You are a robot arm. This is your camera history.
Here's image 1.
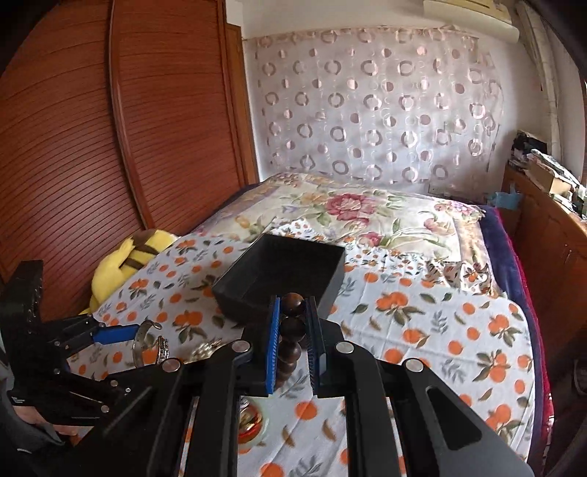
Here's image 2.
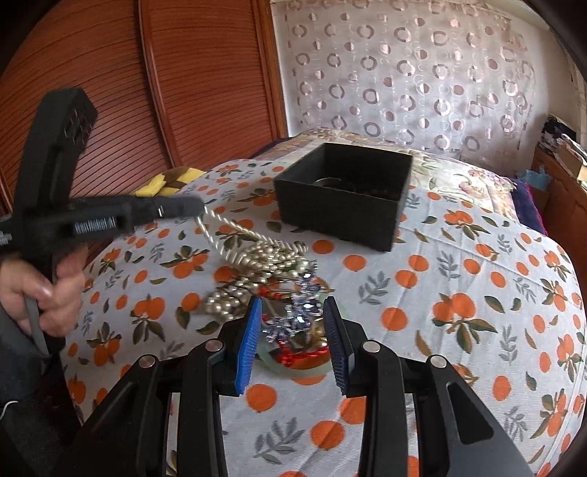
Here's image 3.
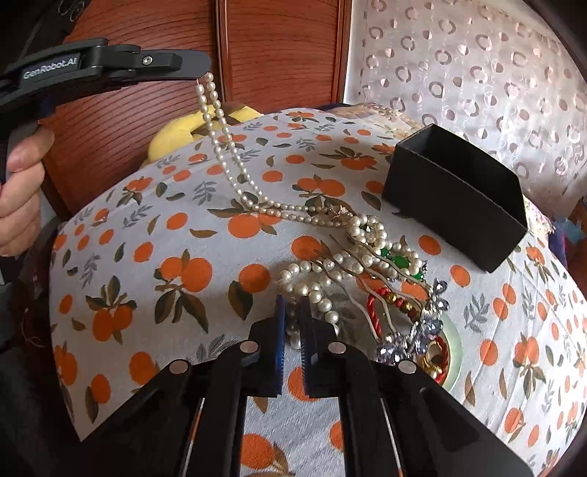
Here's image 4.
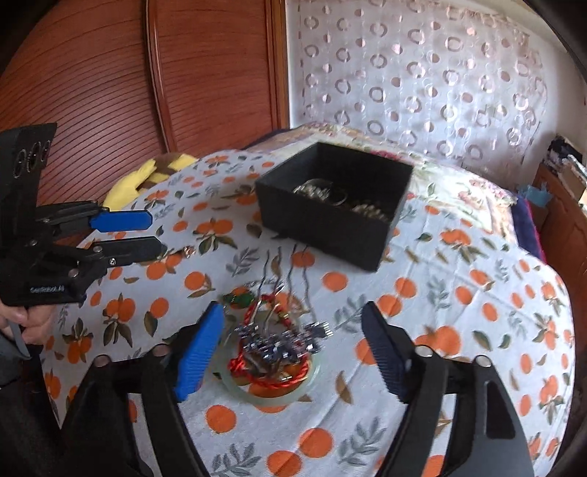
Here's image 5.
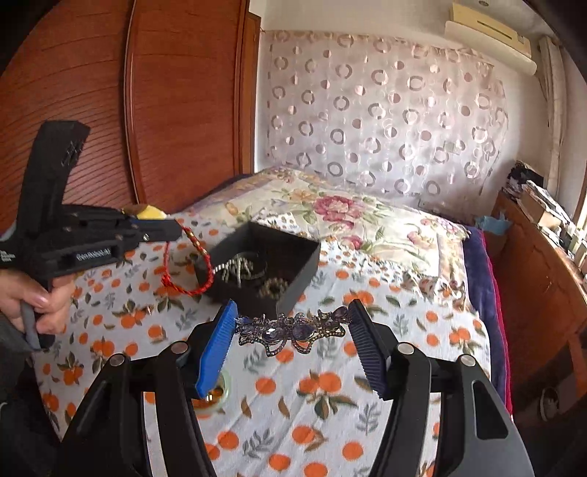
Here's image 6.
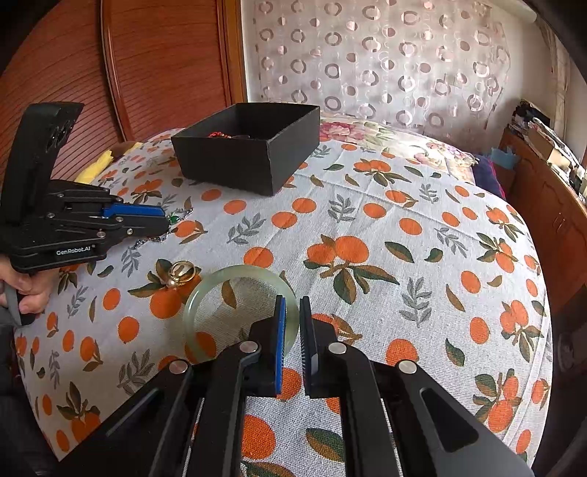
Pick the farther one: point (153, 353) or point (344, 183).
point (344, 183)
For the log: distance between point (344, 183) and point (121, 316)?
23 cm
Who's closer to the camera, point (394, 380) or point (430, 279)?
point (394, 380)
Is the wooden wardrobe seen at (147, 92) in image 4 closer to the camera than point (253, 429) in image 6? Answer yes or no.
no
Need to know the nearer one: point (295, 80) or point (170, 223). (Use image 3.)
point (170, 223)
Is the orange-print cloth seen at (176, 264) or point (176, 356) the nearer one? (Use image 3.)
point (176, 356)
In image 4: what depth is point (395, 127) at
163 cm
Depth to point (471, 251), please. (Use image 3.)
14 cm
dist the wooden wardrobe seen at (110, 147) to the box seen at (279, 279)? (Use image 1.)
87 cm
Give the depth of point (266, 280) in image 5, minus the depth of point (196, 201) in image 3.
12 cm
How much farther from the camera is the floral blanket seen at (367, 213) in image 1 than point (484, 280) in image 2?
88 cm
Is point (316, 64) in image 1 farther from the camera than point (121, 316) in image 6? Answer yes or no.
yes
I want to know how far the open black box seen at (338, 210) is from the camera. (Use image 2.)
20 cm
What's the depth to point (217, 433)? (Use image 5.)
15 cm
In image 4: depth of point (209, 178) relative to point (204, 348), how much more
25 cm
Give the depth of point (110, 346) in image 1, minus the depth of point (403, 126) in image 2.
-137 cm
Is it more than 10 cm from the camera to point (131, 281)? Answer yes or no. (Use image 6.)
yes
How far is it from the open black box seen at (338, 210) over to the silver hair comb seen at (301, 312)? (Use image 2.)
10 cm
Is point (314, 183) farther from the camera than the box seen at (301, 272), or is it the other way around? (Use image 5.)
point (314, 183)
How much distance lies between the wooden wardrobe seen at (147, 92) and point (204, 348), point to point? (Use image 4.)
95 cm
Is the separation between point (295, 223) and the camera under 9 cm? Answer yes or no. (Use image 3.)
no
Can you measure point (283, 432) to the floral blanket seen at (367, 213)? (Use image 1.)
101 cm
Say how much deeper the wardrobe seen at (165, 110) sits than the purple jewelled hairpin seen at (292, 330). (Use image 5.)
64 cm
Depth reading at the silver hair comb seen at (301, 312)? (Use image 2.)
15 cm
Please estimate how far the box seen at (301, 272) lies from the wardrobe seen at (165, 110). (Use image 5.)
98 cm
